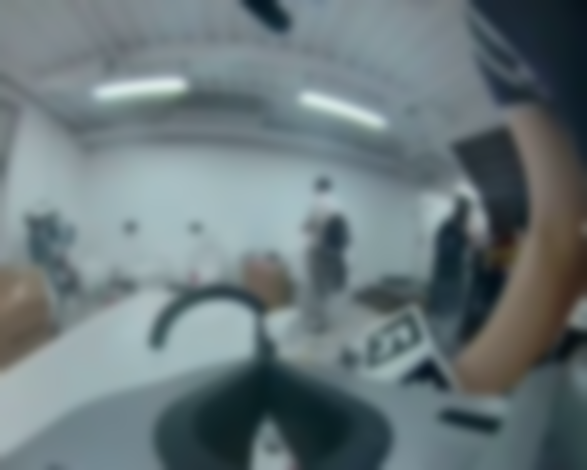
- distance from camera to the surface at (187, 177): 3.08 m.
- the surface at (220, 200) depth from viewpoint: 3.23 m.
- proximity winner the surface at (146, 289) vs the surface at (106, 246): The surface at (146, 289).
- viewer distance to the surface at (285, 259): 3.40 m.
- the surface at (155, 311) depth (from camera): 0.90 m.
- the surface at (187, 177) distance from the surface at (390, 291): 4.36 m.
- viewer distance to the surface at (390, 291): 3.60 m.
